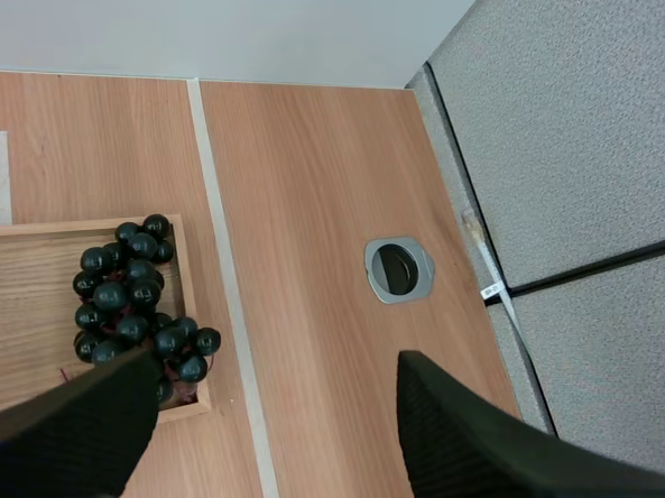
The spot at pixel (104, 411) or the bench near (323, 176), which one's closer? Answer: The spot at pixel (104, 411) sits closer.
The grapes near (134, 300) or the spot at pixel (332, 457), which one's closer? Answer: The grapes near (134, 300) sits closer.
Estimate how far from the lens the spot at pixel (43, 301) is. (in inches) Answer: Roughly 12.6 inches from the viewpoint.
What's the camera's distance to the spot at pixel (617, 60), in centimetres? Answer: 32.3 centimetres from the camera.
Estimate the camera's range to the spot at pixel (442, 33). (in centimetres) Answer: Depth: 45.9 centimetres.
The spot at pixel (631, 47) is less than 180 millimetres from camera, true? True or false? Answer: False
